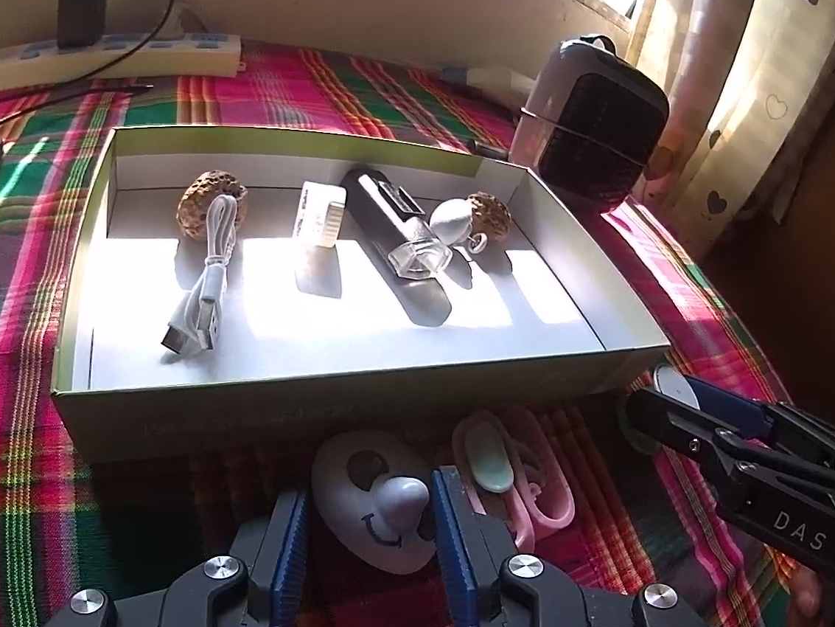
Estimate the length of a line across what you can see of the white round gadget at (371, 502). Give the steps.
Physical size ≈ 3.8 cm
Opposite edges: (365, 430), (377, 567)
Size in the image = √((377 - 365)² + (567 - 430)²) = 138 px
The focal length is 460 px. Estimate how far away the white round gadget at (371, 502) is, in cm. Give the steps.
Distance = focal length · physical size / size in the image = 460 · 3.8 / 138 = 12.7 cm
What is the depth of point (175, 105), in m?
0.26
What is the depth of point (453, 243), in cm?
22.4
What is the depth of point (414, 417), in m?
0.15
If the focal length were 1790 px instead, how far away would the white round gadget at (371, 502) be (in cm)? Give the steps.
Distance = focal length · physical size / size in the image = 1790 · 3.8 / 138 = 49.3 cm
